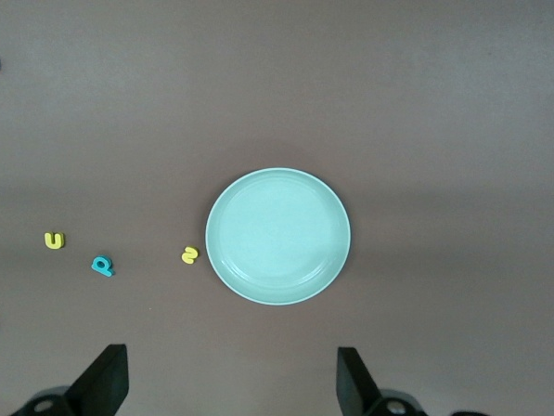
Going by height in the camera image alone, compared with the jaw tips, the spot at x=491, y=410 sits lower.
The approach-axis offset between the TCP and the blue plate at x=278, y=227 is 35.0 cm.
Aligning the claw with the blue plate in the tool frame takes 4.2 cm right and 1.4 cm up.
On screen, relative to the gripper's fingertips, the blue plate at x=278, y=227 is higher.
